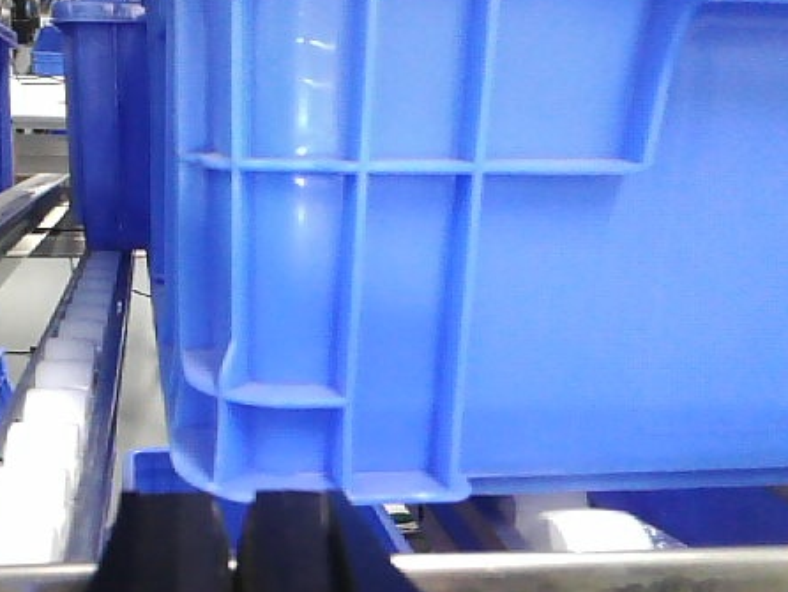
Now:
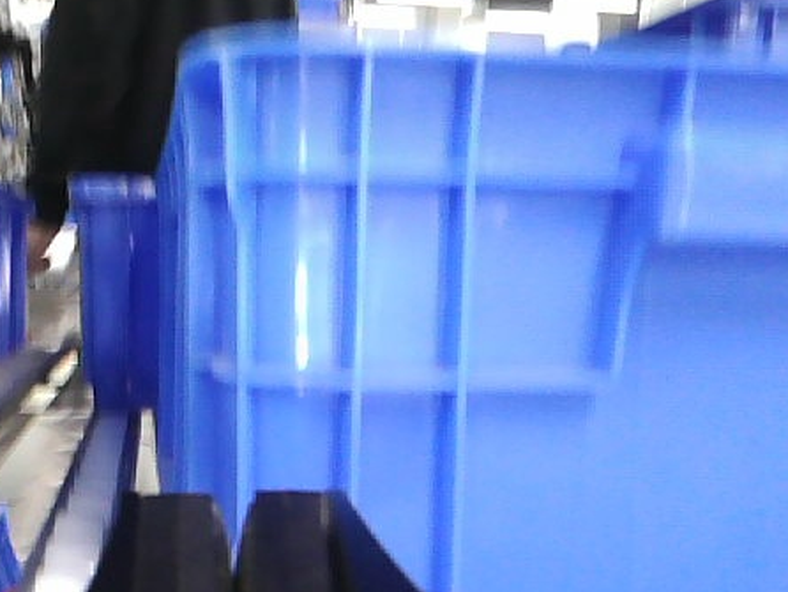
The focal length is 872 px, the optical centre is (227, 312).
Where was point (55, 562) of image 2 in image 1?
[46, 381]
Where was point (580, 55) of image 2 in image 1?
out of view
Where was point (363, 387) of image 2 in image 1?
[368, 171]
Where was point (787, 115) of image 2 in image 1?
out of view
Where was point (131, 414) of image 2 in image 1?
[124, 252]
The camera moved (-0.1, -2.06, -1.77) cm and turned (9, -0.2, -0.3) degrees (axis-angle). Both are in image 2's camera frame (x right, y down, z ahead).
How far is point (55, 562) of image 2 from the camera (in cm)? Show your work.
Same point in image 1: (46, 381)
Lens distortion: small
With the camera's turn undone = (46, 381) rotated by (-9, 0.2, 0.3) degrees = (44, 521)
Parallax in y = 521 - 562 = -41 px
Pixels from centre = 521 - 312 = 209 px
Depth = (focal length * move down - pixels from centre * move ahead) / parallax = (872 * (-2.06) - 209 * (-1.77)) / (-41) = (-1796.32 - (-369.93)) / (-41) = -1426.39 / (-41) = 34.8 cm
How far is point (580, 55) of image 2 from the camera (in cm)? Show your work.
Same point in image 1: out of view, so can't triangulate
Depth ≈ 22.3 cm
